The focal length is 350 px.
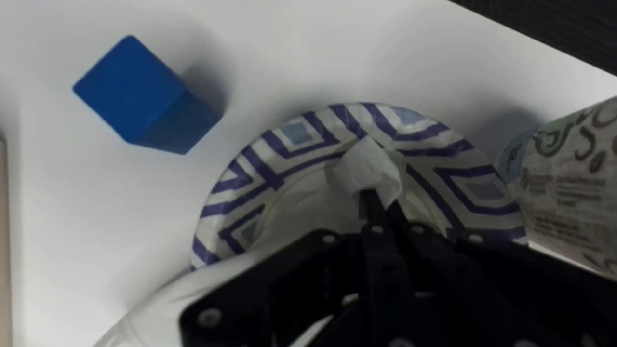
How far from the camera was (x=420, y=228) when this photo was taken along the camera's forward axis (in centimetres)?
12.9

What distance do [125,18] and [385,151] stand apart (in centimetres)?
15.8

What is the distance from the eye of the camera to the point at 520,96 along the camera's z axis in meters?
0.20

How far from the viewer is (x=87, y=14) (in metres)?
0.19

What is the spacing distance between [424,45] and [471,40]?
26mm

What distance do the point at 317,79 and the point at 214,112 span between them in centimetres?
5.9

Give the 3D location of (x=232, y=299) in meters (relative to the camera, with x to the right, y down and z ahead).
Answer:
(-0.020, 0.032, 0.092)

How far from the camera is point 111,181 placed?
0.19 metres

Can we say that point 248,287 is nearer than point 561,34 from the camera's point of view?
Yes

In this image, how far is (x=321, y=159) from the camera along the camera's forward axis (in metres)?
0.18

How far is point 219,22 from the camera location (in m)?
0.19

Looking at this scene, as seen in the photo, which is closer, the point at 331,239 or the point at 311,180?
the point at 331,239

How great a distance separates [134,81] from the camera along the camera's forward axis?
0.417ft

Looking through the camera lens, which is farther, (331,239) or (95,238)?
(95,238)

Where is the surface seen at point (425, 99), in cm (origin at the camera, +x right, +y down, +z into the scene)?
(6.4, -4.2, 19.7)

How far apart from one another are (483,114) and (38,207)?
248 mm

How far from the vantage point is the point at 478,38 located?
0.650 feet

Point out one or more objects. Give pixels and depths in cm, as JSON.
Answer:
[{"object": "blue block", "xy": [139, 93], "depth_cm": 12.7}, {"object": "tissue", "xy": [368, 169], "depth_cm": 17.0}]
